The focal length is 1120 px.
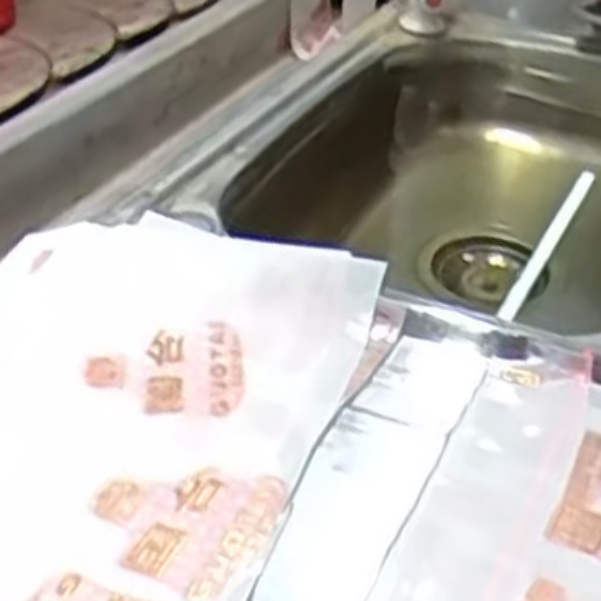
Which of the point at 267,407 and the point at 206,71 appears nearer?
the point at 267,407

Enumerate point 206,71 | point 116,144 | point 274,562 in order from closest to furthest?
point 274,562 → point 116,144 → point 206,71

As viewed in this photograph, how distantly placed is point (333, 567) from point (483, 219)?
40.6 centimetres

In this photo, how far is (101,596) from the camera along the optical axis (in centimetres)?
43.4

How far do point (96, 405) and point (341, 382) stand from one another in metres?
0.113

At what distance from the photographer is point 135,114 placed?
2.496ft

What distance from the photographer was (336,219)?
3.364ft

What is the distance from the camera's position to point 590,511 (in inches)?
18.47

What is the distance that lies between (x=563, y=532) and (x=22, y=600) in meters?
0.212

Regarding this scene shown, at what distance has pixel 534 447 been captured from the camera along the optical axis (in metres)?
0.502

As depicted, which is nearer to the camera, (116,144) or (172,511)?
(172,511)

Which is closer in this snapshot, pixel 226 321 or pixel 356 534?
pixel 356 534

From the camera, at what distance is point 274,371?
0.547 meters

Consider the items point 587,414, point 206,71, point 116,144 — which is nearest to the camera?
point 587,414

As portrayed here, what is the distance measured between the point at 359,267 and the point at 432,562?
0.185 meters

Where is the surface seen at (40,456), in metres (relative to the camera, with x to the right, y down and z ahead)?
(-0.110, 0.066, 0.497)

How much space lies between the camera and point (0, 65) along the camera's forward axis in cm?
76.9

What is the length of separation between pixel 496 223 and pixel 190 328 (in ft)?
1.014

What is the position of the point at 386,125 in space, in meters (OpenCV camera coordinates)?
(0.076, -0.154, 0.979)

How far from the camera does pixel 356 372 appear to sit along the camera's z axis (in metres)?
0.546

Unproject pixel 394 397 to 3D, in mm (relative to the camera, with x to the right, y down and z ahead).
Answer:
(45, 46, 533)

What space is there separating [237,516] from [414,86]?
582 millimetres

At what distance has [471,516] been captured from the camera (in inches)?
18.37
